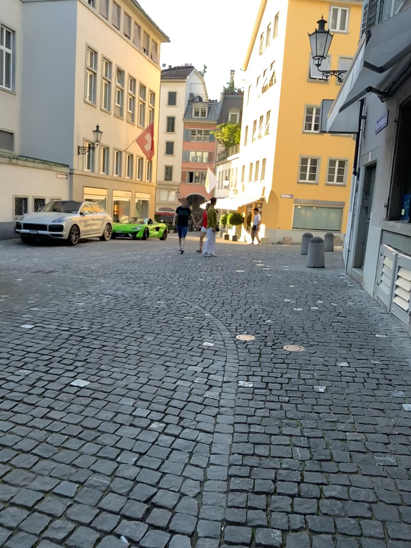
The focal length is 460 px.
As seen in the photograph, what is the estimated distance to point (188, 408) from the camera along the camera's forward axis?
285 centimetres

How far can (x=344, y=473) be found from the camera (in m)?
2.20

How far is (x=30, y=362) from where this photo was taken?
11.1ft

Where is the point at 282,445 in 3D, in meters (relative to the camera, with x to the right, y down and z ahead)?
(0.42, 0.95, 2.46)

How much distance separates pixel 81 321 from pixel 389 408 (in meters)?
2.98

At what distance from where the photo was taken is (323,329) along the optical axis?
4.72 metres

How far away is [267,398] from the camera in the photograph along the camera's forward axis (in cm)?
306

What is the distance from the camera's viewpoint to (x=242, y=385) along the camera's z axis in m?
3.27

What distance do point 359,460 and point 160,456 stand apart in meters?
1.01

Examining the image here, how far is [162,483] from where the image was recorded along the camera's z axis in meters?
2.08

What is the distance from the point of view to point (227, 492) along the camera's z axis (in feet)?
6.70

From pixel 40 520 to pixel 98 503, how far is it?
235 millimetres

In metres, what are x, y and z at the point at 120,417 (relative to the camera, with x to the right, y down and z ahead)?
(-0.49, 0.87, 2.66)

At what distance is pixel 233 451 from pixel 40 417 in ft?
3.59

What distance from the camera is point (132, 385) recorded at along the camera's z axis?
3129mm

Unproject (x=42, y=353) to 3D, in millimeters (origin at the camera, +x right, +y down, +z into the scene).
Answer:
(-1270, 668, 3584)

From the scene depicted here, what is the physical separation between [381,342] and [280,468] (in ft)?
8.04
